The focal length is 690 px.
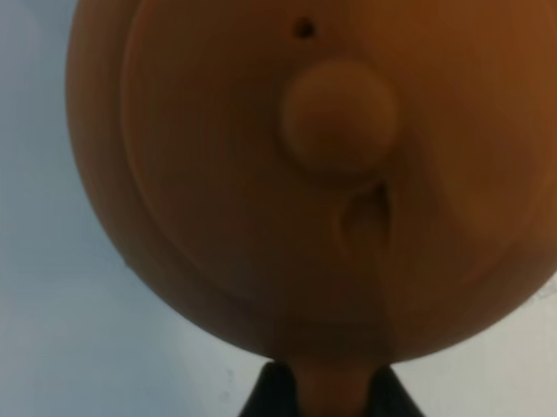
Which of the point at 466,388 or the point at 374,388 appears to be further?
the point at 466,388

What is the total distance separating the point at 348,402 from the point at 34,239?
0.364ft

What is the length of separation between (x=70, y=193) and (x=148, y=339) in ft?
0.141

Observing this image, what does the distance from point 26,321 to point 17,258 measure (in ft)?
0.056

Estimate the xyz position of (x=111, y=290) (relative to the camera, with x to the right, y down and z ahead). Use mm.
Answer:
(-43, 22, 183)

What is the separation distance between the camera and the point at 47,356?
188 mm

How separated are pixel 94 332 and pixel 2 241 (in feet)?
0.109

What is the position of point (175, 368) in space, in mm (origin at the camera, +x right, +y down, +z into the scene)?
(-28, 43, 186)

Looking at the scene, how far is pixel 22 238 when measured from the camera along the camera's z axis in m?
0.183

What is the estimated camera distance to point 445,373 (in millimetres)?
177

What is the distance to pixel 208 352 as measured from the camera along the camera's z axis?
7.24 inches

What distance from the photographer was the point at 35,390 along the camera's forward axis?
0.622ft

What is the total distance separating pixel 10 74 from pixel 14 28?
0.036ft

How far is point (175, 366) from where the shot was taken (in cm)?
18.6

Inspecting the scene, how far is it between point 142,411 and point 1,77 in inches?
3.69

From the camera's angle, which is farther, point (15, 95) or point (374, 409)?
point (15, 95)

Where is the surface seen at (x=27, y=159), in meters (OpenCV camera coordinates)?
(-0.063, -0.012, 0.178)

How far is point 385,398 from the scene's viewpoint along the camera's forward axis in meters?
0.103

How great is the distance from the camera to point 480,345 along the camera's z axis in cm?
17.4

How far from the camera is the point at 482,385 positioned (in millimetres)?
176
